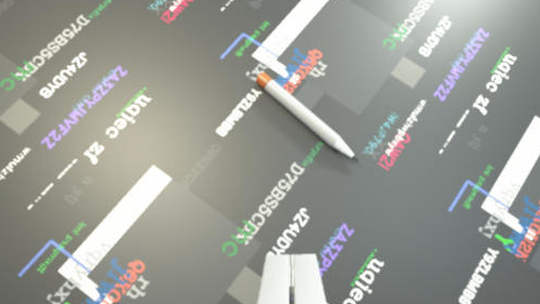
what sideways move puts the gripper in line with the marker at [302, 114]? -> About 1.2cm right, I think.
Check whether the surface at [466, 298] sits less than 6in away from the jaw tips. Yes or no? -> no
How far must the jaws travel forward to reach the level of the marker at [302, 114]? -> 21.4cm ahead.
